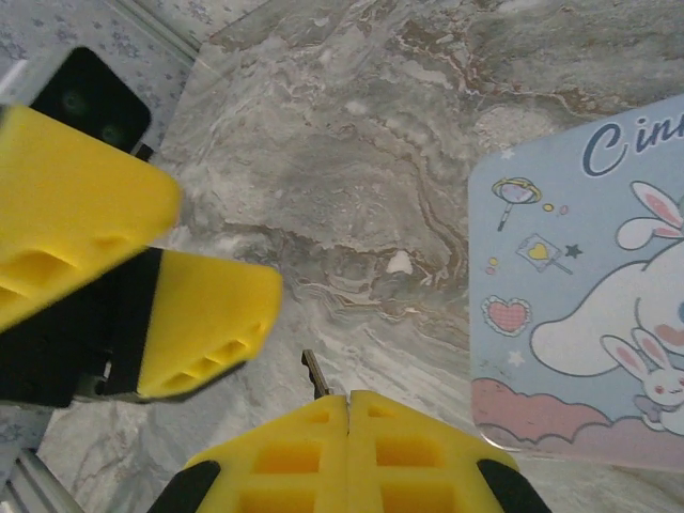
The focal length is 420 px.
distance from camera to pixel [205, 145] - 58 centimetres.
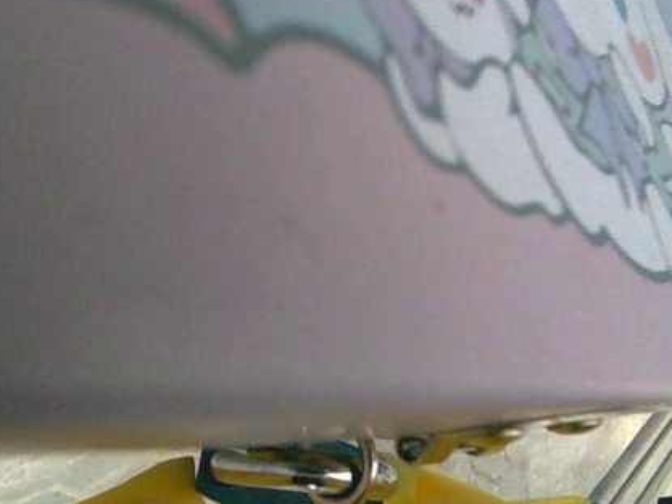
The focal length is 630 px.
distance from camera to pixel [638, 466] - 47 centimetres.
